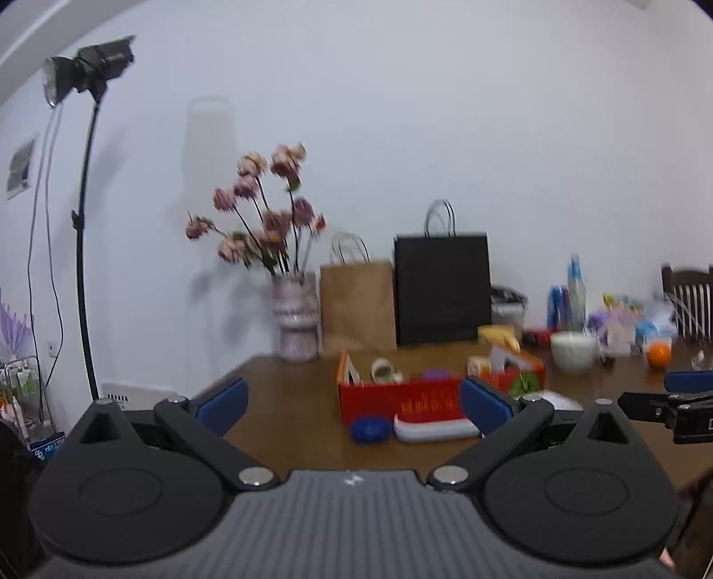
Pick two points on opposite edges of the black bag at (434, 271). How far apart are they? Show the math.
Physical size ≈ 25.8 cm
Opposite edges: (394, 274), (489, 269)
Size in pixels = sqrt((489 - 394)^2 + (274 - 269)^2) = 95 px
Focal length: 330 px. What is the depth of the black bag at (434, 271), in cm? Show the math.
Depth = focal length * physical size / size in pixels = 330 * 25.8 / 95 = 89.6 cm
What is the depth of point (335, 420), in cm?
49.7
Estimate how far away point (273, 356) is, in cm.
96.0
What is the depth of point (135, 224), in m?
1.023
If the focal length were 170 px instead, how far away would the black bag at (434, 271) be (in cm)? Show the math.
Depth = focal length * physical size / size in pixels = 170 * 25.8 / 95 = 46.2 cm
